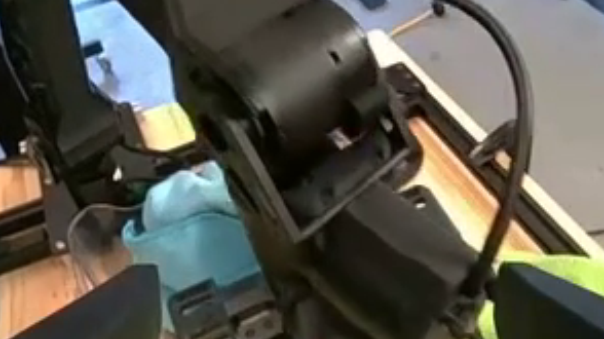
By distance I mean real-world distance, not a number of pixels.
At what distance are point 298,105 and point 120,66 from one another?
238.7 cm

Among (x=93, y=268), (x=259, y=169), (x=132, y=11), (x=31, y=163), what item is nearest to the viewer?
(x=259, y=169)

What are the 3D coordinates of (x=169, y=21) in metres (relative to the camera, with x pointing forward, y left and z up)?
(0.273, 0.055, 0.061)

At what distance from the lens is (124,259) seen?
0.671 m

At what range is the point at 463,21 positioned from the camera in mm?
2486

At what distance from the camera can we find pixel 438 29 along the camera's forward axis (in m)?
2.466

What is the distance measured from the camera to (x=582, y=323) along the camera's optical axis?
83 millimetres

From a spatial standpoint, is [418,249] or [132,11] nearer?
[418,249]

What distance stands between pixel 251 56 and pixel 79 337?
0.639 ft

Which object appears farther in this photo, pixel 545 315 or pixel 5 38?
pixel 5 38

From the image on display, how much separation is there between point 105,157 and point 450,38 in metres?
1.978

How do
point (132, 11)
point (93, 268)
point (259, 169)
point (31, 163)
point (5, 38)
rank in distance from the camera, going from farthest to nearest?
1. point (31, 163)
2. point (93, 268)
3. point (5, 38)
4. point (132, 11)
5. point (259, 169)

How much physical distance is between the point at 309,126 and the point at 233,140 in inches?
1.23

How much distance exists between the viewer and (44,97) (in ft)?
1.785

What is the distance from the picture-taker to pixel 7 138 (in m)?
1.034

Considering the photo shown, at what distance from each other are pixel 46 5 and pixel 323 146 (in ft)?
0.938

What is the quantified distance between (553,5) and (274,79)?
247.4 cm

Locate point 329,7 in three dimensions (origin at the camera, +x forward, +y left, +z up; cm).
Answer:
(28.0, -1.1, 6.8)

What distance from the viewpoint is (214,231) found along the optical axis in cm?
48.9

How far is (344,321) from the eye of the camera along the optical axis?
1.055 feet

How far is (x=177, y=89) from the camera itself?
279 millimetres

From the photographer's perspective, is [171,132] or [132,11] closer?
[132,11]

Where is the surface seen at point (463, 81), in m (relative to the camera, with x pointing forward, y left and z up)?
(2.220, -0.528, 0.291)
